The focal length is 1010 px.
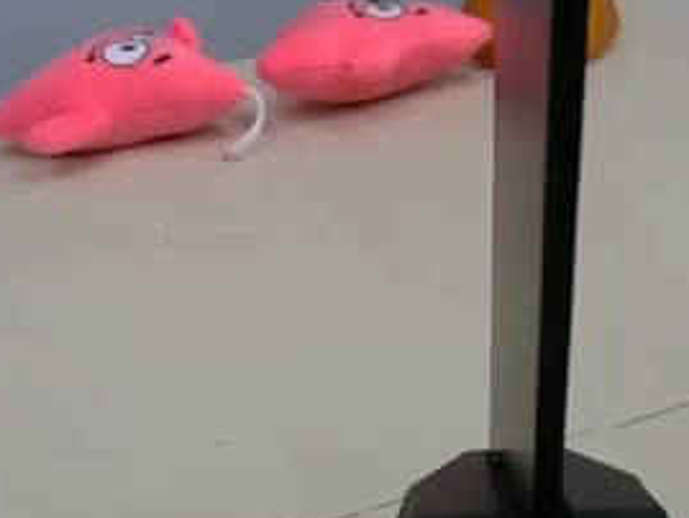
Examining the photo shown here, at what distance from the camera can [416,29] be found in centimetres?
50.1

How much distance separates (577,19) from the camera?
0.212 feet

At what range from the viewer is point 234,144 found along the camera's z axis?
19.12 inches

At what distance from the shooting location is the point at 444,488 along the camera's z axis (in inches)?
3.11

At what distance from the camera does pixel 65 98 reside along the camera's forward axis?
1.576ft

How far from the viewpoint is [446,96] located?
20.20 inches

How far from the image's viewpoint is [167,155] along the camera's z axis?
48.6cm

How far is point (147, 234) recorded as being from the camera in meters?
0.407

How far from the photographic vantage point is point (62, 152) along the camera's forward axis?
18.76 inches
